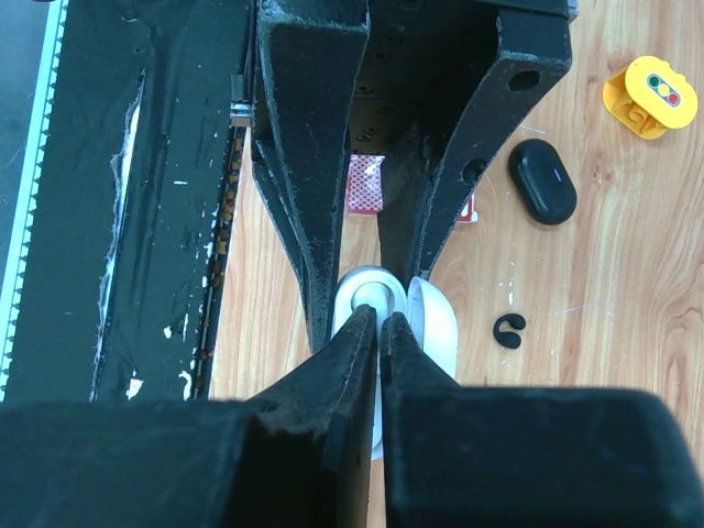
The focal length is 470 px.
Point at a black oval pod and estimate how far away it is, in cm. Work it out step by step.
Position in the image: (541, 178)
Edges: (522, 142), (562, 221)
Apparent span = sqrt((562 - 522)**2 + (221 - 142)**2) = 89 px
Real span ~ 6.5 cm
Distance from the camera = focal length * real span / apparent span = 470 * 6.5 / 89 = 34.3 cm
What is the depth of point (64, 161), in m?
0.32
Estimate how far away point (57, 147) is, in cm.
31.5
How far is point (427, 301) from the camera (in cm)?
14.4
